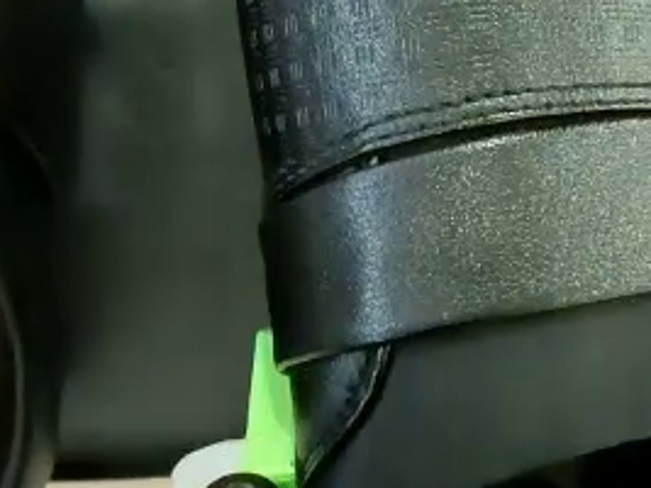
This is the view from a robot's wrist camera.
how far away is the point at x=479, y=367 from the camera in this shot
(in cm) 9.5
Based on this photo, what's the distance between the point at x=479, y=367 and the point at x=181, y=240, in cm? 17.8
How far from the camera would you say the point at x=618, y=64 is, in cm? 9.4
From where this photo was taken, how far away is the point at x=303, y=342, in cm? 10.7
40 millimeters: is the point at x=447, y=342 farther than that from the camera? yes
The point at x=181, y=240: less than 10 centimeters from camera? no
